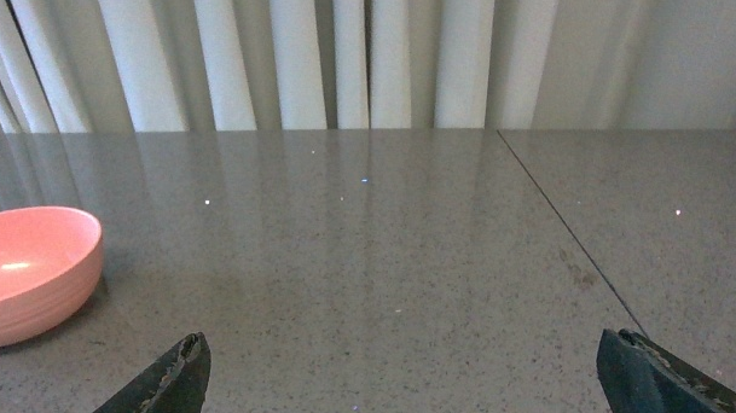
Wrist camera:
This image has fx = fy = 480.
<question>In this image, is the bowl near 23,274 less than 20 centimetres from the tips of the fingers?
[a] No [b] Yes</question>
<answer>[a]</answer>
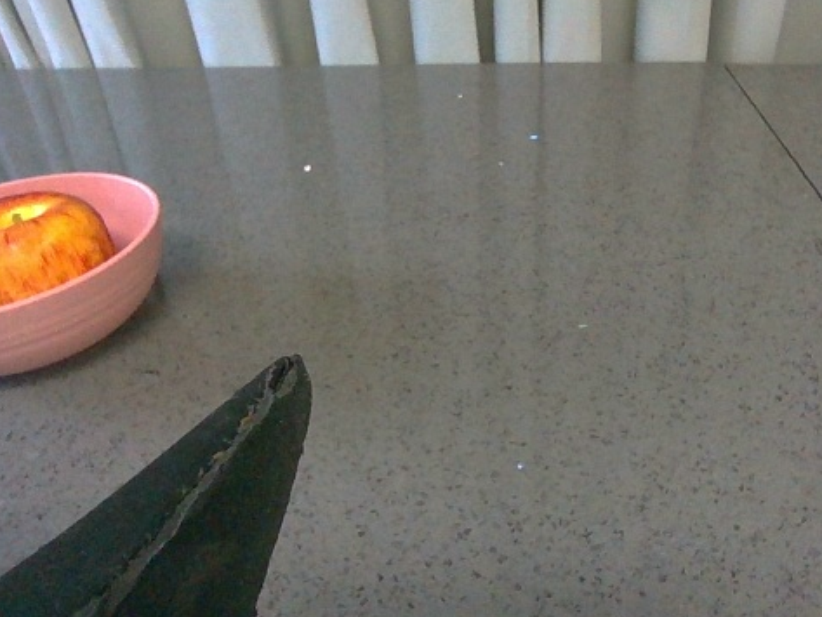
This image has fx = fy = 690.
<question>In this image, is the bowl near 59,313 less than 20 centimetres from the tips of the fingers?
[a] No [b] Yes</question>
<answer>[a]</answer>
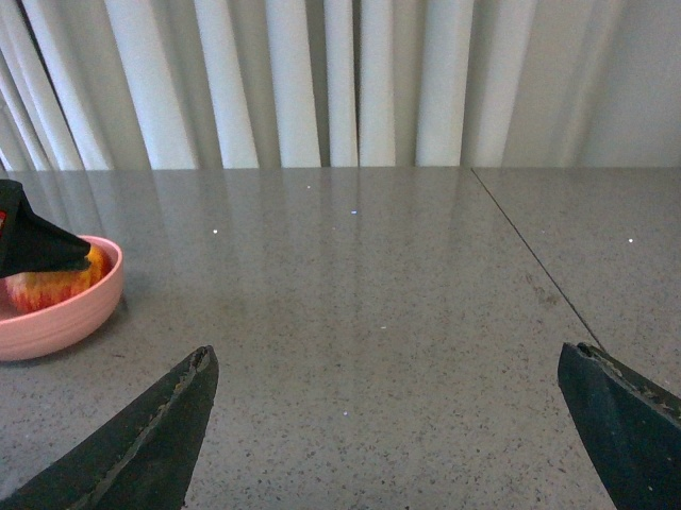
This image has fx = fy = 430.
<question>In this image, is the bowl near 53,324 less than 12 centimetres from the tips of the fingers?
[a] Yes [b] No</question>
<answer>[b]</answer>
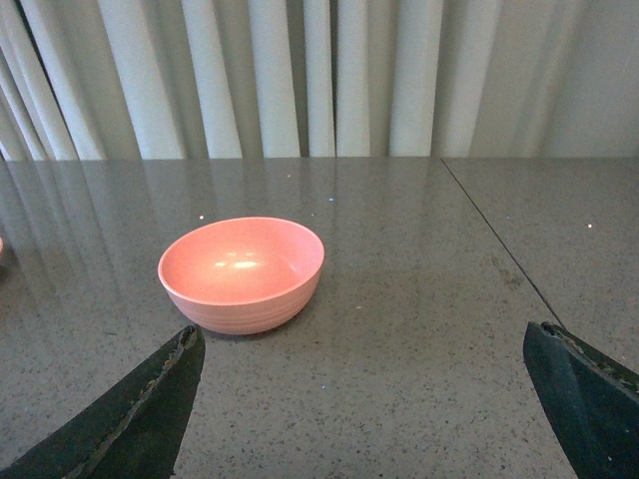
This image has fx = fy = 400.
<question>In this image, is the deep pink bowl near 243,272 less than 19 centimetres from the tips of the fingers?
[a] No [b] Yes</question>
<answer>[a]</answer>
